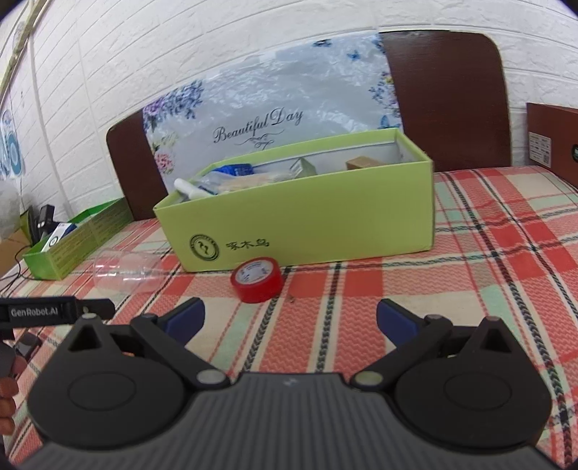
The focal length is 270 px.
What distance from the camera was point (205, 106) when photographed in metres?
0.432

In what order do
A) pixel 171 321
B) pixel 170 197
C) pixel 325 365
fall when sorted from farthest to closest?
1. pixel 170 197
2. pixel 325 365
3. pixel 171 321

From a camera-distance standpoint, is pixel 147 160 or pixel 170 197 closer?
pixel 170 197

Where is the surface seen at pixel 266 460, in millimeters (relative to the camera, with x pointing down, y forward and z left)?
(38, 33, 4)

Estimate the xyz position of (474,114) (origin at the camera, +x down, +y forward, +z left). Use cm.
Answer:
(-19.3, 32.5, -29.9)

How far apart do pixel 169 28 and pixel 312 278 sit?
0.545m

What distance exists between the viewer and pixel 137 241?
1.491ft

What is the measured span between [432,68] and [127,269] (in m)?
0.528

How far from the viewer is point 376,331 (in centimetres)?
16.8

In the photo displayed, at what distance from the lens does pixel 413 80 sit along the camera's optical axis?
0.333 m

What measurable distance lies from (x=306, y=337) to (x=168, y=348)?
130mm

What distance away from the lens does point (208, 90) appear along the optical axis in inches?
16.39

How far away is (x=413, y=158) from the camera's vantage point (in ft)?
0.762

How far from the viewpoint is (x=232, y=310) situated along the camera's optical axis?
0.745ft

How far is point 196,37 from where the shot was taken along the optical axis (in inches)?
15.30

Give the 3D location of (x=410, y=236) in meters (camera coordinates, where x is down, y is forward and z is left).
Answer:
(0.002, 0.222, -0.108)

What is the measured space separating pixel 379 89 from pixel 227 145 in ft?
0.912

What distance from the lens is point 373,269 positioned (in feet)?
0.743

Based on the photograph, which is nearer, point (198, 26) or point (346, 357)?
point (346, 357)

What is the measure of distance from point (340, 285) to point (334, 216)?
0.193 feet

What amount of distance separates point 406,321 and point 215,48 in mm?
513

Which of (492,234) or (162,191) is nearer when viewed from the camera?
(492,234)

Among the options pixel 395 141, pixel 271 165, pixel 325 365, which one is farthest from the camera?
pixel 271 165
